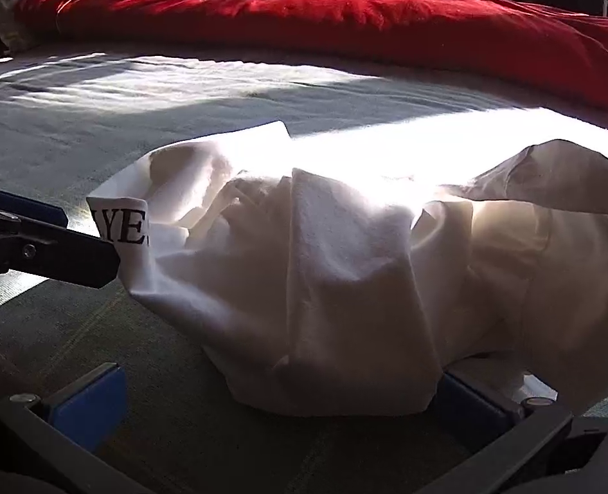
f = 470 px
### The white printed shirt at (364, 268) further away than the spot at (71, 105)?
no

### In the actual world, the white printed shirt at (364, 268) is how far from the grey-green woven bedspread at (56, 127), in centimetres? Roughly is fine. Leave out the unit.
53

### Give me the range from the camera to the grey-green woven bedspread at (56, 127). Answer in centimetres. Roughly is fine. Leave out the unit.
55

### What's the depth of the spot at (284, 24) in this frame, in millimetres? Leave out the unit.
824

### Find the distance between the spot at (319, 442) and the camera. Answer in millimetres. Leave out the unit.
217

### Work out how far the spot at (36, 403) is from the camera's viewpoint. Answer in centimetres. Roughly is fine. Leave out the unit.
8

